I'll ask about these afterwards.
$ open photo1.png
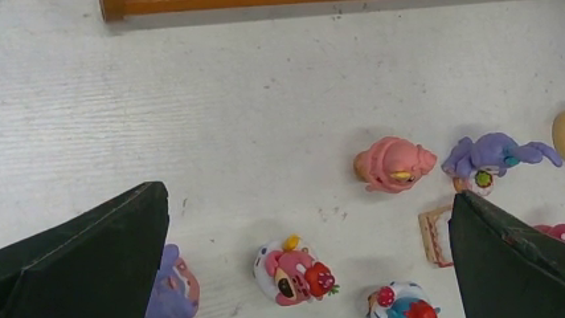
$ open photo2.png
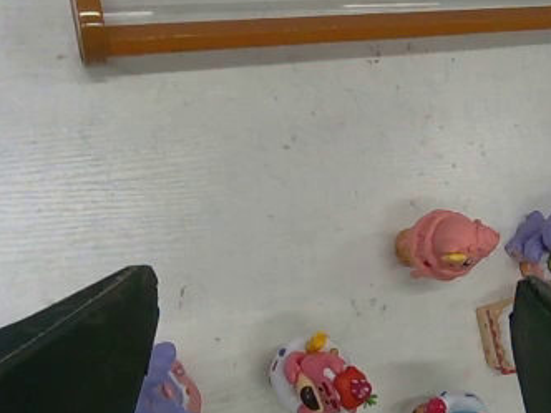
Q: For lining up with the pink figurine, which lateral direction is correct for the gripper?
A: right
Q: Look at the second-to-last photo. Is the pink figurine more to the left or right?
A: right
